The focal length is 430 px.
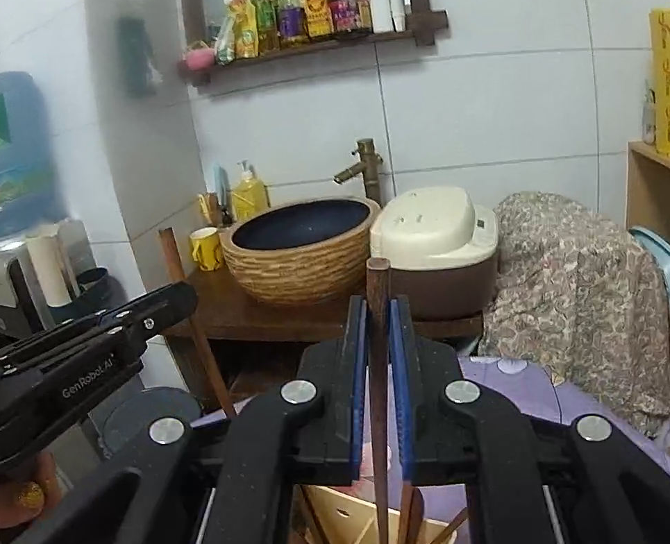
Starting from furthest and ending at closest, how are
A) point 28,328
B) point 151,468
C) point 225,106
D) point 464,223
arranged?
point 225,106 > point 28,328 > point 464,223 > point 151,468

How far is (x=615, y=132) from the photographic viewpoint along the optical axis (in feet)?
3.109

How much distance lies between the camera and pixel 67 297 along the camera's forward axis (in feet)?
2.736

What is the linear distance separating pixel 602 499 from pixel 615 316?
0.817 metres

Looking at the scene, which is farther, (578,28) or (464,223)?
(578,28)

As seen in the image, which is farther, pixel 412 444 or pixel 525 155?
pixel 525 155

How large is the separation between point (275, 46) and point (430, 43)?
1.329ft

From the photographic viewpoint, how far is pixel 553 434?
0.230 feet

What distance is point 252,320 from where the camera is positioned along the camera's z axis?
912 millimetres

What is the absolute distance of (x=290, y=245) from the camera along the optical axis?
114.0 cm

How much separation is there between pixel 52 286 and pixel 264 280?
19.56 inches

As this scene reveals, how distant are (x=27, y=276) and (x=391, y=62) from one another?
1.057 meters

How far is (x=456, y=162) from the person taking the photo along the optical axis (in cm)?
109.8

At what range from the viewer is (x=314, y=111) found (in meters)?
1.122

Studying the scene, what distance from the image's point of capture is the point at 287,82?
3.615 ft

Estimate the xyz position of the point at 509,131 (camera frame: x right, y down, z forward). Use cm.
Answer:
(46.7, -36.7, 102.5)

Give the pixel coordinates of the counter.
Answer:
(504, 383)

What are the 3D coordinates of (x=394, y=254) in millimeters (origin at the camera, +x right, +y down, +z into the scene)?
(101, -30, 731)
